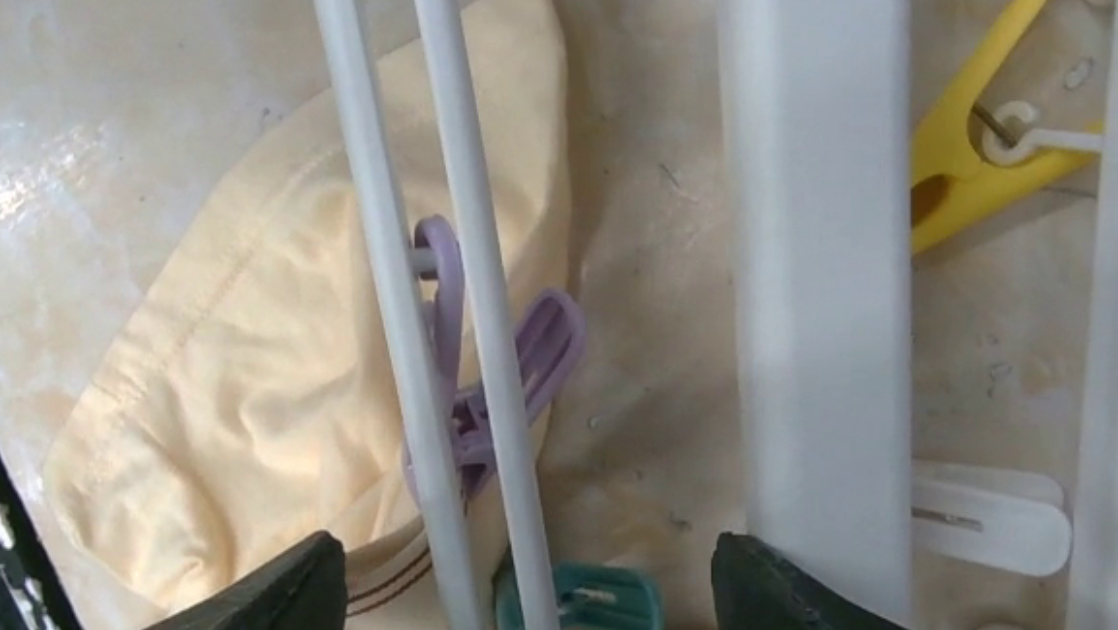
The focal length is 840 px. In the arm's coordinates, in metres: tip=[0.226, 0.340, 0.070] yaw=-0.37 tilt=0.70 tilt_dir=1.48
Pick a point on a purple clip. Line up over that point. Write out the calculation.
Purple clip: pixel (553, 320)
Going straight down, the gripper lands at: (591, 473)
Gap right in the picture ~ -0.002 m
Gap up in the picture ~ 0.039 m
Picture right, in the arm's axes = (cos(yaw), sin(yaw)) = (cos(-0.37), sin(-0.37)) = (0.932, -0.362)
Picture up, in the arm's axes = (-sin(yaw), cos(yaw)) = (0.362, 0.932)
Move = gap right * picture right + gap up * picture up = -0.002 * (0.932, -0.362) + 0.039 * (0.362, 0.932) = (0.012, 0.037) m
Goal = tip + move = (0.226, 0.340) + (0.012, 0.037) = (0.238, 0.377) m
Length of the move = sqrt(0.012**2 + 0.037**2) = 0.039 m
Lined up to begin with (within 0.02 m)? 0.039 >= 0.02, so no
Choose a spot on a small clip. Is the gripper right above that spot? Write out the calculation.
Small clip: pixel (609, 607)
Going straight down, the gripper lands at: (591, 473)
Gap right in the picture ~ 0.007 m
Gap up in the picture ~ -0.026 m
Picture right, in the arm's axes = (cos(yaw), sin(yaw)) = (cos(-0.37), sin(-0.37)) = (0.932, -0.362)
Picture up, in the arm's axes = (-sin(yaw), cos(yaw)) = (0.362, 0.932)
Move = gap right * picture right + gap up * picture up = 0.007 * (0.932, -0.362) + (-0.026) * (0.362, 0.932) = (-0.003, -0.027) m
Goal = tip + move = (0.226, 0.340) + (-0.003, -0.027) = (0.223, 0.313) m
Length of the move = sqrt((-0.003)**2 + (-0.027)**2) = 0.027 m
Lined up (within 0.02 m)? 0.027 >= 0.02, so no
